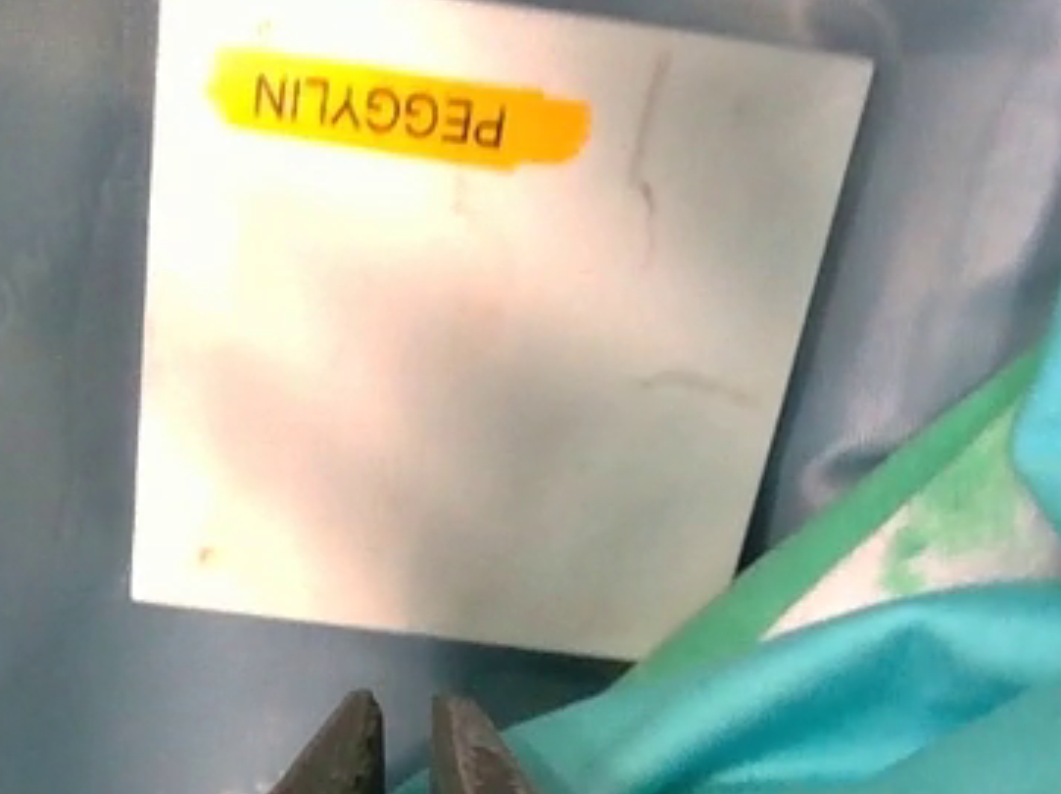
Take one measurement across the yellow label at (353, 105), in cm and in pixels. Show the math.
Physical size ≈ 4.0 cm
Endpoints: (213, 85), (585, 139)
Size in pixels = √((585 − 213)² + (139 − 85)²) = 376 px
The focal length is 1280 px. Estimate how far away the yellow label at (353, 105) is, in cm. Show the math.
Depth = focal length × physical size ÷ size in pixels = 1280 × 4.0 ÷ 376 = 13.6 cm
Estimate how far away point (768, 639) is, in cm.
14.2
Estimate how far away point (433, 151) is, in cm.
13.8
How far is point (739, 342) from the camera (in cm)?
14.8
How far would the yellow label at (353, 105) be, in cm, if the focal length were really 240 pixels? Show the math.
Depth = focal length × physical size ÷ size in pixels = 240 × 4.0 ÷ 376 = 2.6 cm
